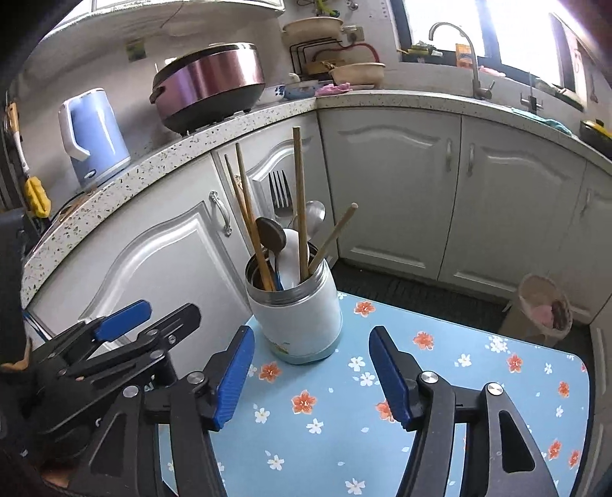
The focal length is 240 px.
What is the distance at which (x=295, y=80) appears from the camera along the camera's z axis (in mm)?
738

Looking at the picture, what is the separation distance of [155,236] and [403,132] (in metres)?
0.689

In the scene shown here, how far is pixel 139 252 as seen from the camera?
1.064ft

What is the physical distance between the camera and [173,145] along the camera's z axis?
30.3 cm

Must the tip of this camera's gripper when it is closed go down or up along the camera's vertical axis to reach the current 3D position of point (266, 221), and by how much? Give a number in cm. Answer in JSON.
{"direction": "up", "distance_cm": 8.8}

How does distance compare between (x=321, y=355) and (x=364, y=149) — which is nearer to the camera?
(x=321, y=355)

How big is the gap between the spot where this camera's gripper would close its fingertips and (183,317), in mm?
83

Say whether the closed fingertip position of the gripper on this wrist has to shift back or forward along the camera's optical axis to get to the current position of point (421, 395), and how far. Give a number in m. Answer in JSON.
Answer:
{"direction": "back", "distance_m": 0.062}

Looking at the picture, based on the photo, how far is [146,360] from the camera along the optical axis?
8.1cm

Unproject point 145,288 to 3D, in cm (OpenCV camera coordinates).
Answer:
(-28.6, 3.1, 34.5)

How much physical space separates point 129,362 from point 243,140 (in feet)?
1.639

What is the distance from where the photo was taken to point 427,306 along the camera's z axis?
0.877 meters

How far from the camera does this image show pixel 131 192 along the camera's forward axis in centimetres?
26.5

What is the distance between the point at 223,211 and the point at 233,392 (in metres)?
0.426

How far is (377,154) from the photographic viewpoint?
66.7cm

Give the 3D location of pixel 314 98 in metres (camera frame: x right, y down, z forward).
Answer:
(0.018, -0.534, 0.587)

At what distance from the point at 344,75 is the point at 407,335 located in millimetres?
975

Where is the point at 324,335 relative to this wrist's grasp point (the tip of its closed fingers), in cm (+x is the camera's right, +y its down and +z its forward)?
(1.8, 3.5, 13.0)

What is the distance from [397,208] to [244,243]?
0.540 metres

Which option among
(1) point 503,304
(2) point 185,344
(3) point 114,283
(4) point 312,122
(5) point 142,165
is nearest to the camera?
(5) point 142,165

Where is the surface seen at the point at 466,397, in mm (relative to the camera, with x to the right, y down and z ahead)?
(57, 46, 62)

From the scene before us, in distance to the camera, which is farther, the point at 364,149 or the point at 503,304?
the point at 503,304

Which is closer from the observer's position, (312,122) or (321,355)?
(321,355)

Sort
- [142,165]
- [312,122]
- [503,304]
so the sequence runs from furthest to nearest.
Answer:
[503,304] > [312,122] > [142,165]

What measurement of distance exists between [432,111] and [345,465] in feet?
2.545

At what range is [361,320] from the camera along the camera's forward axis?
0.321m

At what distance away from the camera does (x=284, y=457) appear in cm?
20.1
